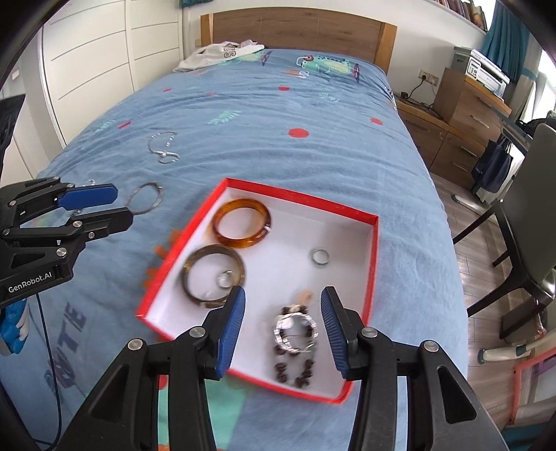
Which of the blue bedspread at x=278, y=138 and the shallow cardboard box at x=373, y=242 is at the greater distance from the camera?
The blue bedspread.
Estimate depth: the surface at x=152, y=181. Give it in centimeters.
30.9 centimeters or so.
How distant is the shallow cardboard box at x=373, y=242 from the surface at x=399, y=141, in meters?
My estimate is 0.431 meters.
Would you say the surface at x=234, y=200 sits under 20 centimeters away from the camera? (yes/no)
no
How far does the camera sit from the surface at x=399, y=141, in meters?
About 0.480 meters from the camera.
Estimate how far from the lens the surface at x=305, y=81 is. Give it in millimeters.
About 753 millimeters.
